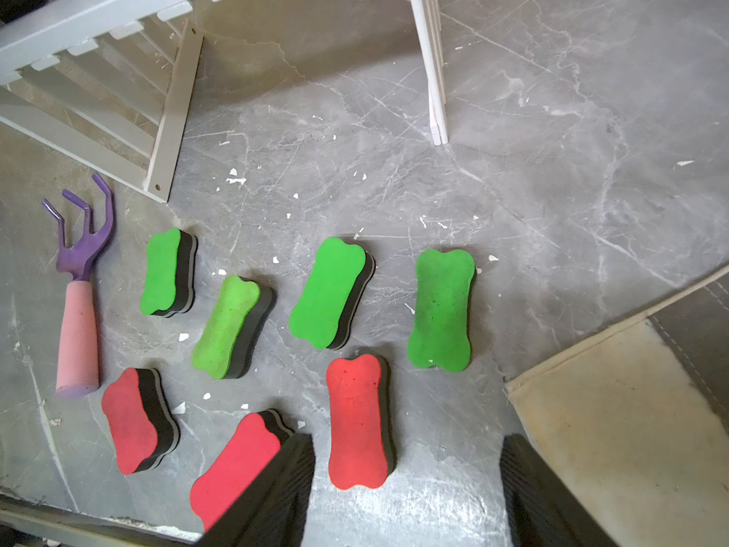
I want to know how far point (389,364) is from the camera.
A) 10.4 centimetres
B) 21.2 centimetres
B
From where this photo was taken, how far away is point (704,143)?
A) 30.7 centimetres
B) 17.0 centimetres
B
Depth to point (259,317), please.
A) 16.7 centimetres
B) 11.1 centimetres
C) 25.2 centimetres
C
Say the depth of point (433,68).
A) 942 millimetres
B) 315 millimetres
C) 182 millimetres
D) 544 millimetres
C
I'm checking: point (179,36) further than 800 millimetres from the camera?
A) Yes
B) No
B
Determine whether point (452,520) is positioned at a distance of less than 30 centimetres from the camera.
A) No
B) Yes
B
